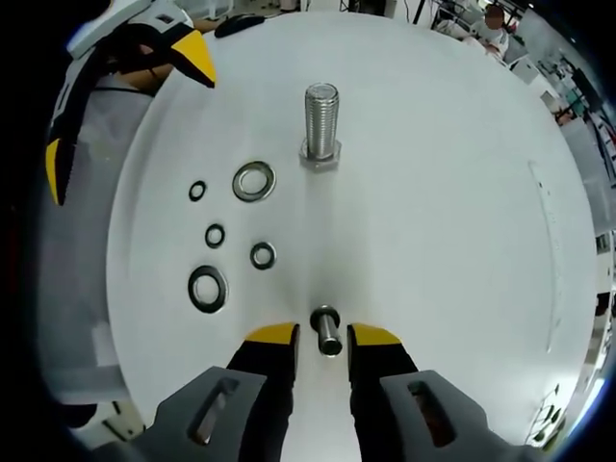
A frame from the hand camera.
Query: Give me the range from the camera to the surface at column 411, row 280.
Result: The surface at column 411, row 280 has a depth from the camera of 13.2 cm.
Query: For this image, determine the depth of the large bolt located at column 322, row 119.
Result: In this image, the depth of the large bolt located at column 322, row 119 is roughly 10.2 cm.
Query: How far does the camera sit from the tabletop located at column 452, row 213?
Result: Looking through the camera, the tabletop located at column 452, row 213 is about 14.2 cm away.
Query: how far the large bolt located at column 322, row 119 from the tabletop located at column 452, row 213
Result: Between the large bolt located at column 322, row 119 and the tabletop located at column 452, row 213, the distance is 12.6 cm.
Query: What is the distance between the camera and the surface at column 456, row 339?
Result: In this image, the depth of the surface at column 456, row 339 is roughly 12.0 cm.
Query: Estimate how far from the lens the surface at column 434, row 142 is.
Result: The camera's distance to the surface at column 434, row 142 comes out to 15.7 cm.
Query: Can you tell how far the surface at column 453, row 188 is from the camera?
Result: By my estimate, the surface at column 453, row 188 is 14.7 cm from the camera.
Query: Next, the distance between the surface at column 434, row 142 and the surface at column 456, row 339.
Result: From the surface at column 434, row 142 to the surface at column 456, row 339 it is 17.6 cm.
